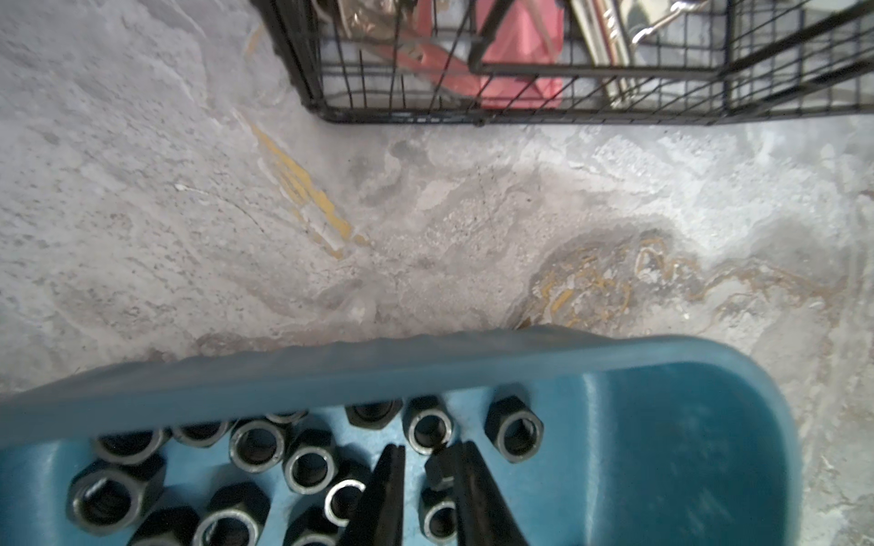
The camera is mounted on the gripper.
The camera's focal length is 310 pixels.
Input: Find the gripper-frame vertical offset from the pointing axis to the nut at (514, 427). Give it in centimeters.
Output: 2.3 centimeters down.
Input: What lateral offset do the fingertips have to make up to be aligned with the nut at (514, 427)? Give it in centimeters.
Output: 3.6 centimeters right.
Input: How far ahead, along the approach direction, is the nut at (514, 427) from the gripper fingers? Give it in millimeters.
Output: 27 millimeters.
